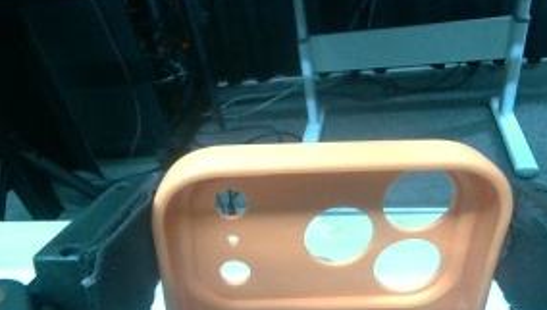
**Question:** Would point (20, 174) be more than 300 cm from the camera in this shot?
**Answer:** No.

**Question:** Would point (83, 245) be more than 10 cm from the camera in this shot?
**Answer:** No.

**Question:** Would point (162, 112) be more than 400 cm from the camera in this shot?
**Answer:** No.

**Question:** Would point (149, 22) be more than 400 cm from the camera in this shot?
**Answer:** No.

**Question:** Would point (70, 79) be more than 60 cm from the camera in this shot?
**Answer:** Yes.

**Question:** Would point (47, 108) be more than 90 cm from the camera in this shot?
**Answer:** Yes.

